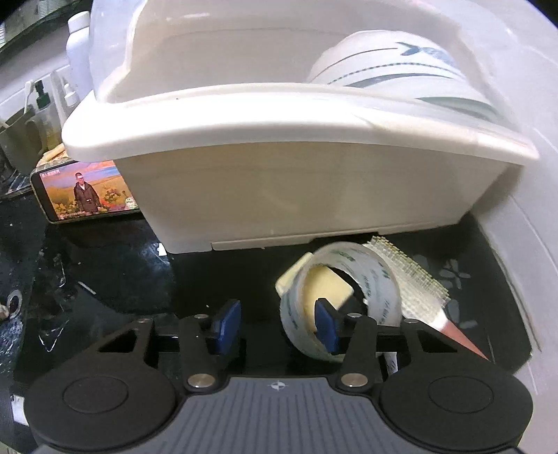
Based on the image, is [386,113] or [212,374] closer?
[212,374]

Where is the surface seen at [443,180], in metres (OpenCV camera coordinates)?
(0.142, -0.056, 0.188)

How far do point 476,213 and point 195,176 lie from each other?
1.113 feet

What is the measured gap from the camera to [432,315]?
0.631ft

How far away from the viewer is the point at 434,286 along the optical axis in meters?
0.21

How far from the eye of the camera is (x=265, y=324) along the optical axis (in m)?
0.20

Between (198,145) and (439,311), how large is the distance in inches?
8.86

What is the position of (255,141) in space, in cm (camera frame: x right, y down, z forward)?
(-1.0, -4.3, 10.3)

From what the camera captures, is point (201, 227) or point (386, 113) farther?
point (201, 227)

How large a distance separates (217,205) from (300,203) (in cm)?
6.1

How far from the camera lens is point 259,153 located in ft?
0.46

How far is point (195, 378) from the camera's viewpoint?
61mm

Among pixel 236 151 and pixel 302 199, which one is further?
pixel 302 199

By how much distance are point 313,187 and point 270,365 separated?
0.440 ft

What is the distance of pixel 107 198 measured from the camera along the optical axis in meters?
0.23

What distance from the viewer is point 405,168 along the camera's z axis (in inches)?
6.63

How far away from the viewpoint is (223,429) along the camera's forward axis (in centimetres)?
4.4
